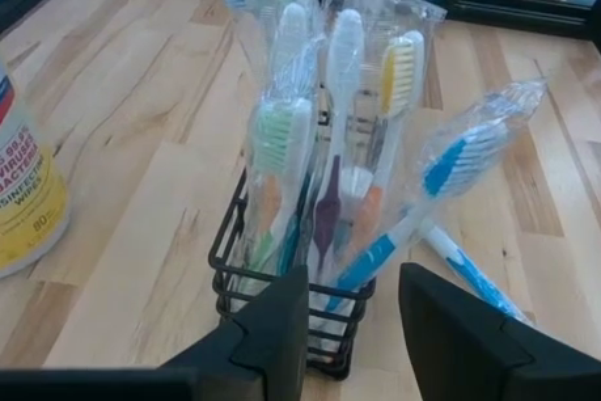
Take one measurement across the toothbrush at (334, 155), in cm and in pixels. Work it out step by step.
Physical size ≈ 10.3 cm
Edges: (324, 262), (349, 9)
Size in the image = √((349 - 324)² + (262 - 9)²) = 254 px
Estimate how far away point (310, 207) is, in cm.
18.8
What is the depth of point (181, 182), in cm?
34.9
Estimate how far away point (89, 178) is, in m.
0.342
